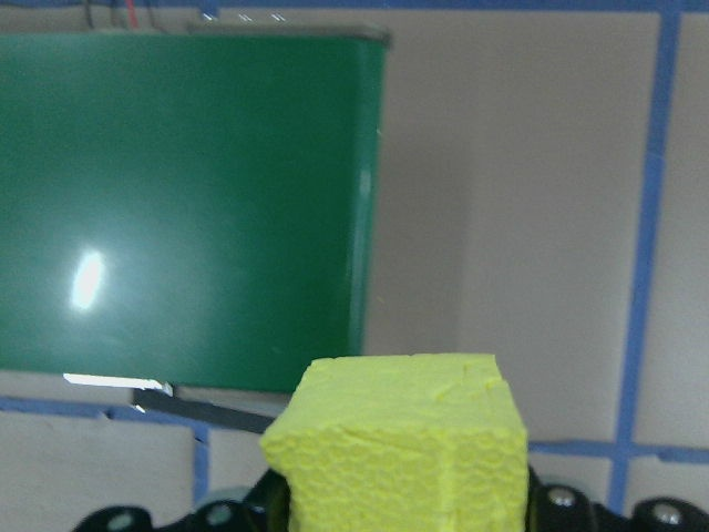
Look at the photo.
Depth comparison of the spot at pixel x=45, y=309 and the spot at pixel x=417, y=397: the farther is the spot at pixel x=45, y=309.
The z-distance from the camera to the spot at pixel x=670, y=359 is 28.7 cm.
The distance from the spot at pixel x=420, y=418 to the spot at pixel x=217, y=184 is 16.1 cm.
The camera depth at the spot at pixel x=131, y=187 is 24.4 cm.
The distance from the camera to the spot at pixel x=420, y=418 comes out to 12.4 cm.
Seen from the camera, the spot at pixel x=217, y=184 lies at a depth of 24.1 cm.
The distance from the camera to the spot at pixel x=688, y=324 is 28.3 cm.
